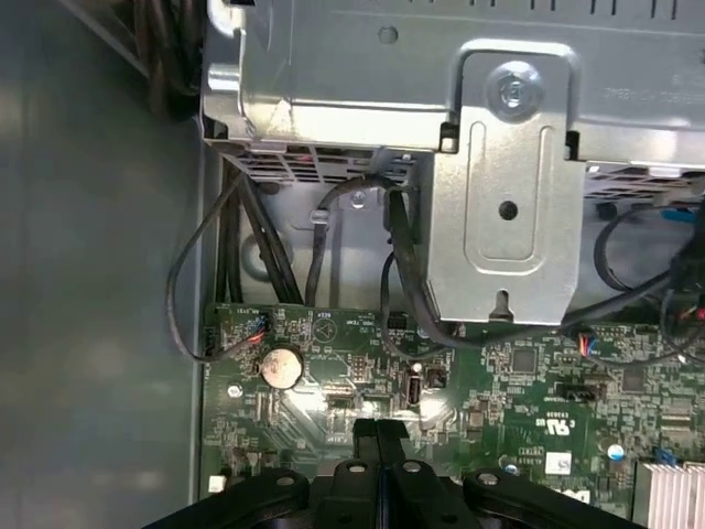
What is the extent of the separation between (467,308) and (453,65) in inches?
3.02

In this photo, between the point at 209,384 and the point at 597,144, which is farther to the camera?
the point at 209,384

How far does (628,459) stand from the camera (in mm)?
228

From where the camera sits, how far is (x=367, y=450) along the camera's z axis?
130 mm

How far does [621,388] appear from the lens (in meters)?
0.227

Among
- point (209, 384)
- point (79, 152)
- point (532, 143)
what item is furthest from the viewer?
point (209, 384)

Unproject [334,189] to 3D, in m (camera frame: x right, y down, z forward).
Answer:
(-0.008, -0.041, 0.221)

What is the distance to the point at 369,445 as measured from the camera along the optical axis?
0.132m

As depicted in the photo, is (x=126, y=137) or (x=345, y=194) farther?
(x=345, y=194)

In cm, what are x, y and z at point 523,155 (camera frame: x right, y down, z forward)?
(5.5, -3.6, 13.7)

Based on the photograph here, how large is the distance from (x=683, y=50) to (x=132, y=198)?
186 millimetres

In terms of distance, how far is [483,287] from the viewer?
0.139 metres

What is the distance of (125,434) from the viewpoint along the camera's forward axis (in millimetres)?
148

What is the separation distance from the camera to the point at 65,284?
11.2 cm

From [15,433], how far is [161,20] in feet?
0.373

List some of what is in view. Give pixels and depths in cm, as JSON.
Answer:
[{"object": "coin battery", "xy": [281, 367], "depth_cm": 21.8}]

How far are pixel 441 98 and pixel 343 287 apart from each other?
0.123 m

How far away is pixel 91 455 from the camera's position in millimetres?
128
